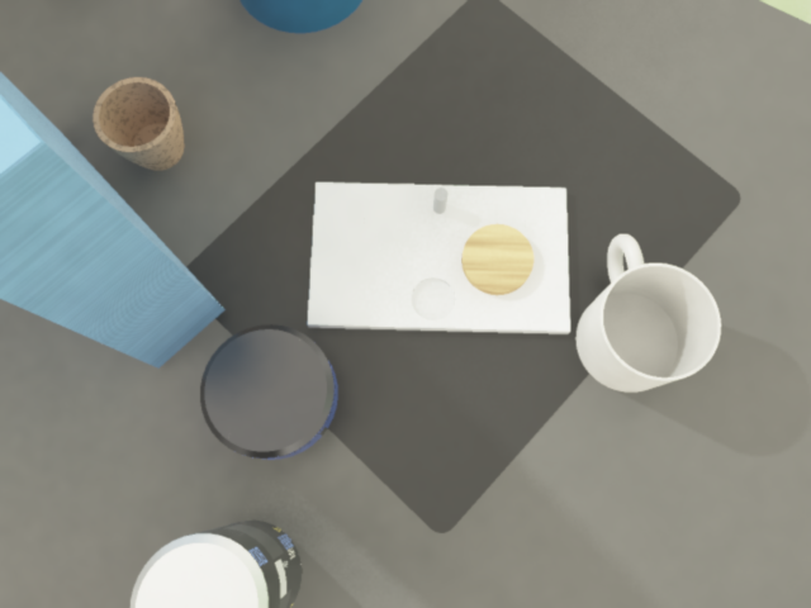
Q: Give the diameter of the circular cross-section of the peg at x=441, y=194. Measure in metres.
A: 0.01
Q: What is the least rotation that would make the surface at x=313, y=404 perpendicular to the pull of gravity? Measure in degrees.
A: 0
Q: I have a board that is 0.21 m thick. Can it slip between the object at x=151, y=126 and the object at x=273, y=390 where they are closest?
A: No.
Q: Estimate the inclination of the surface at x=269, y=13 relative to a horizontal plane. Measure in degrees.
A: 90
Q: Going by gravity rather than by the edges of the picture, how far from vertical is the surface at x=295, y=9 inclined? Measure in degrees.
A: 0
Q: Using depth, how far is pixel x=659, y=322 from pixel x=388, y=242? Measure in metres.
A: 0.20
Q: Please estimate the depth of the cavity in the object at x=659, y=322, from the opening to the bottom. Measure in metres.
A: 0.06
